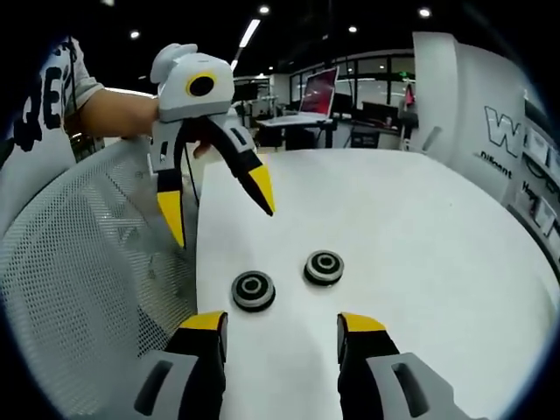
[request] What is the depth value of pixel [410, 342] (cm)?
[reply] 12.1 cm.
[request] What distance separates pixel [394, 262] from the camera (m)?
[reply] 0.210 m.
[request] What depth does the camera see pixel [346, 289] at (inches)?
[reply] 7.2 in.
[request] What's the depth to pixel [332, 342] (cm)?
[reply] 13.7 cm.
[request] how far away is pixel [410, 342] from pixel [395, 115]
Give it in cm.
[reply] 260.7 cm.
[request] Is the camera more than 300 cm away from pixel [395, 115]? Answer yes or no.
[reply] No.
